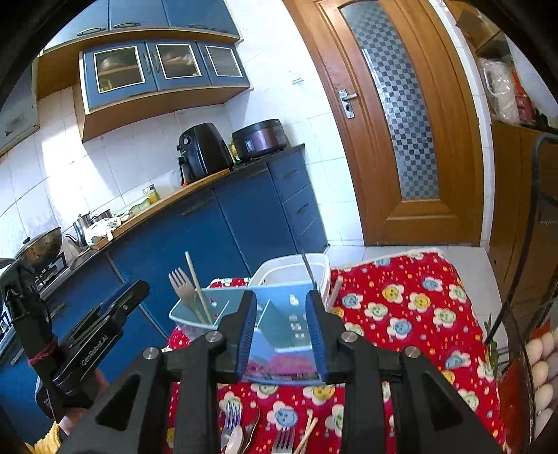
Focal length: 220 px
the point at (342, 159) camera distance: 1.219 m
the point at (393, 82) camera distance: 0.782 m
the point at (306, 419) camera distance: 0.188 m
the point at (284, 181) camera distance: 1.168 m
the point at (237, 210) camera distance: 0.893 m
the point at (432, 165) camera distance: 0.920 m
